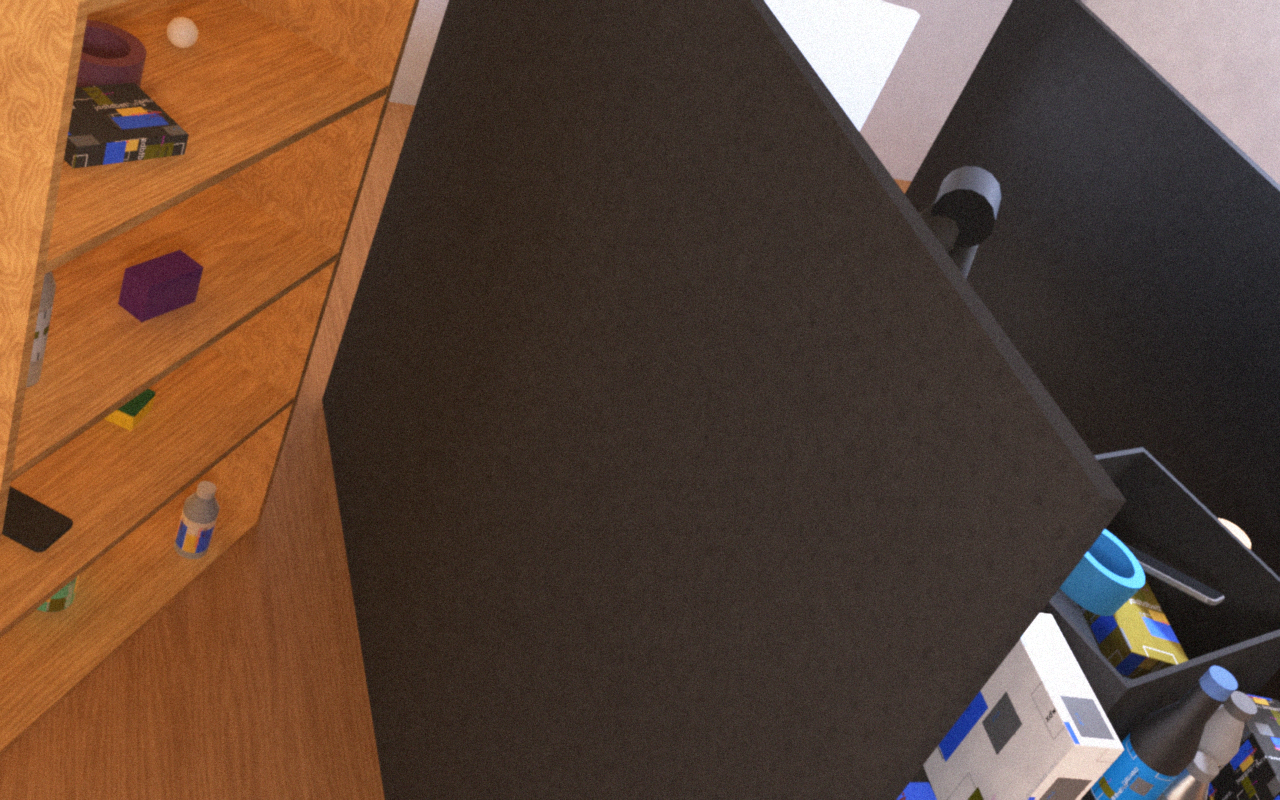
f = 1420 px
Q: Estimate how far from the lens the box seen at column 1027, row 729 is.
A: 1.33 metres.
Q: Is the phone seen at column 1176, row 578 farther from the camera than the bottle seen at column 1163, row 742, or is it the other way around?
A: The phone.
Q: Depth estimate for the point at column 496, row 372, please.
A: 1.98 metres.
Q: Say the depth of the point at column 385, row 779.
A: 2.22 metres.
